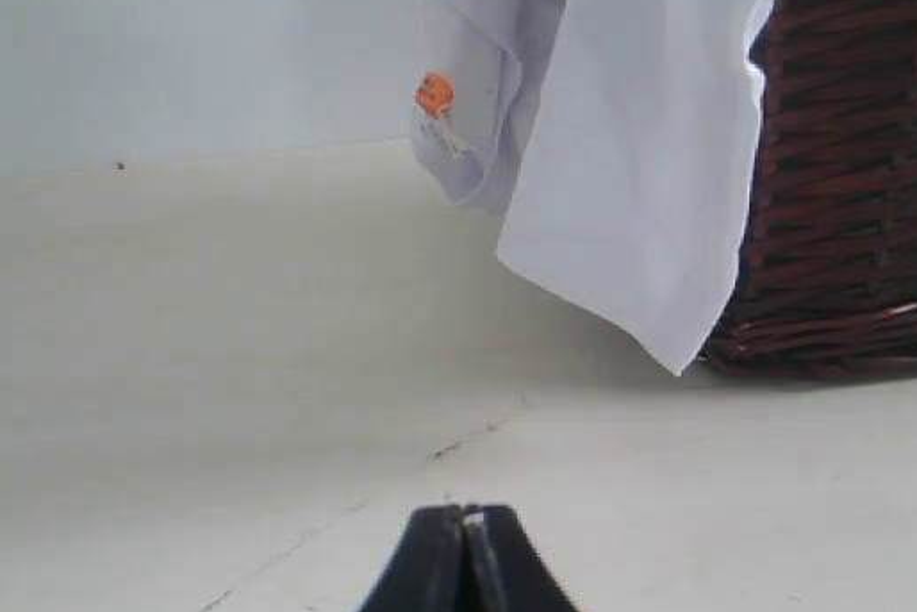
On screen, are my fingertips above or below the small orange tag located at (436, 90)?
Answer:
below
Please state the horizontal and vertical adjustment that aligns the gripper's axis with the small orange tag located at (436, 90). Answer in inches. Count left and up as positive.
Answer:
0.3, 1.4
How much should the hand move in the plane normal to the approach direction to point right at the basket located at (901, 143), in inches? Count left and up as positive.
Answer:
-6.5, 0.9
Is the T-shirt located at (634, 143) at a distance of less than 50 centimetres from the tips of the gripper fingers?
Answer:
yes
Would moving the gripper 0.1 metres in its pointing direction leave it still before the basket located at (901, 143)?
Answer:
yes
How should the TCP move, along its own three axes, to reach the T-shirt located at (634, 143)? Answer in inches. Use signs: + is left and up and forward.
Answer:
-2.5, 1.1, 8.4
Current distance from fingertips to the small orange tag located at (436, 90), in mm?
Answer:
316
